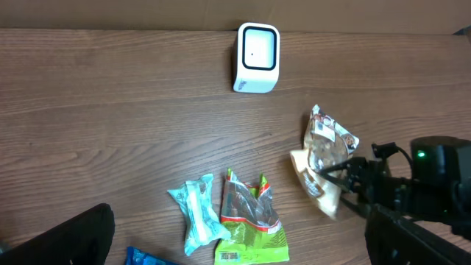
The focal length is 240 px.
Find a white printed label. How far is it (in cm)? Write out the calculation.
Pixel: (322, 129)
Endpoints: (315, 126), (334, 135)
Apparent size = √((334 − 315)² + (135 − 126)²) = 21 px
Real size ≈ 4.7 cm
Distance = focal length × real size ÷ apparent size = 240 × 4.7 ÷ 21 = 53.7 cm
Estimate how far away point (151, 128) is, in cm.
46.7
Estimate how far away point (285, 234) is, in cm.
45.6
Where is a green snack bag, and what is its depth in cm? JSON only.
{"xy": [255, 245], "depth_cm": 42.8}
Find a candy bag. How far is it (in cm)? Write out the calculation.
Pixel: (207, 230)
Endpoints: (188, 181), (207, 243)
Apparent size = √((207 − 188)² + (243 − 181)²) = 65 px
Real size ≈ 10.9 cm
Distance = focal length × real size ÷ apparent size = 240 × 10.9 ÷ 65 = 40.2 cm
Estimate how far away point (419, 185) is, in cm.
35.5
